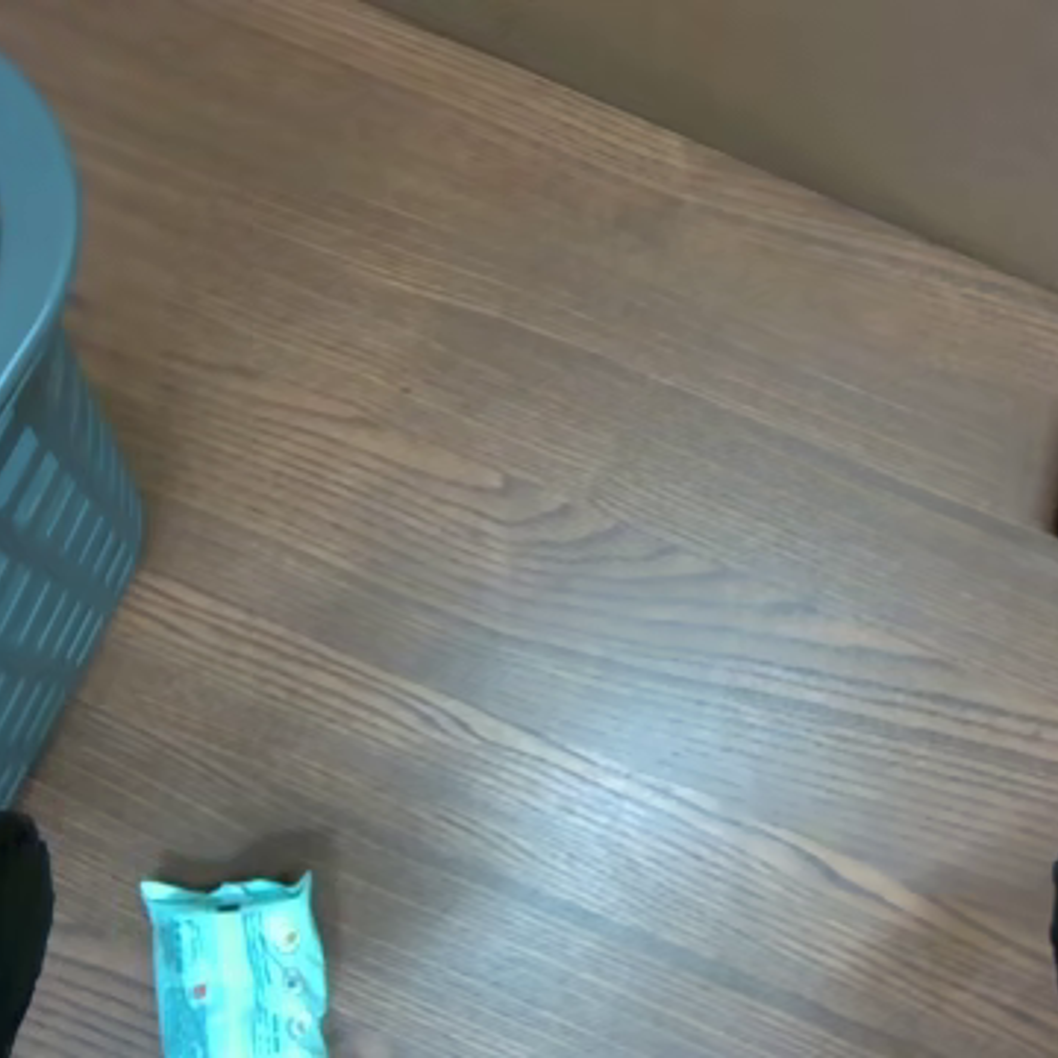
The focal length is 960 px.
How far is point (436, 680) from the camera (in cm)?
48.6
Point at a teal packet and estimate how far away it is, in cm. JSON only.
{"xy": [230, 936], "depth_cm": 41.1}
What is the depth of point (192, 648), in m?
0.474
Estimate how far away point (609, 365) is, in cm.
54.8
